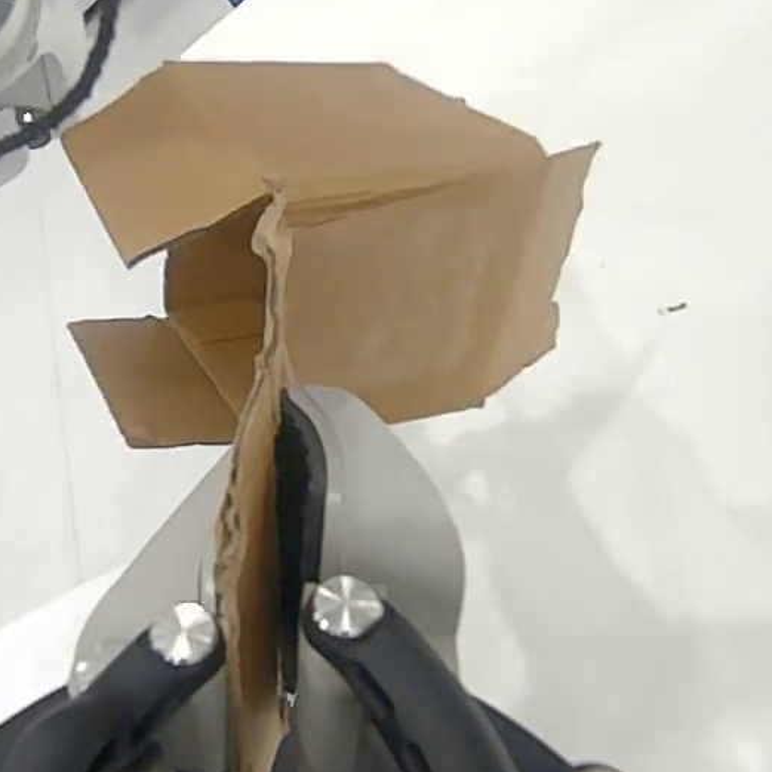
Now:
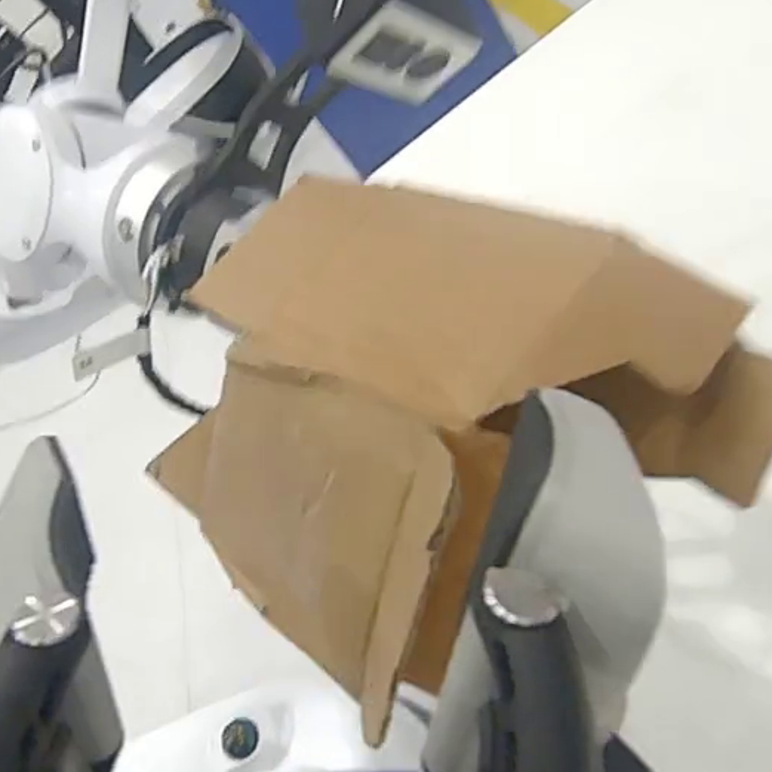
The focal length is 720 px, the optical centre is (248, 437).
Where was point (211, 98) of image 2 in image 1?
out of view
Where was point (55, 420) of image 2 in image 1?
out of view
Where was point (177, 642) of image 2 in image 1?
[65, 524]
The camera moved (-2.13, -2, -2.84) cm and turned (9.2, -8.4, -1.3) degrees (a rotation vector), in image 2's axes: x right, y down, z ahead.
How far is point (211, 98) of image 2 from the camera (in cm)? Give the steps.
In image 1: out of view, so can't triangulate
Depth ≈ 216.8 cm
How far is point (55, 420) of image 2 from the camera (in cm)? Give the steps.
In image 1: out of view, so can't triangulate
Depth ≈ 238.1 cm
